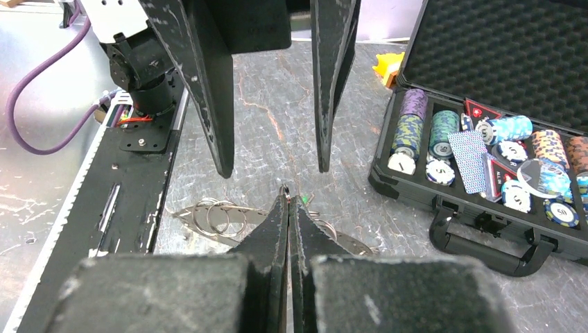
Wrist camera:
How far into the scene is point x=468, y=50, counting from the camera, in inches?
Around 20.4 in.
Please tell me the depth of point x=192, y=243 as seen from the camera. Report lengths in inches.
Approximately 15.3 in.
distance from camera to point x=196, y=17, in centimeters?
12.6 cm.
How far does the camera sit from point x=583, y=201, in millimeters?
Roughly 397 mm from the viewpoint.
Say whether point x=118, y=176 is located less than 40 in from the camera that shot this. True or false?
True
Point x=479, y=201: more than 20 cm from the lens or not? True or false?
True
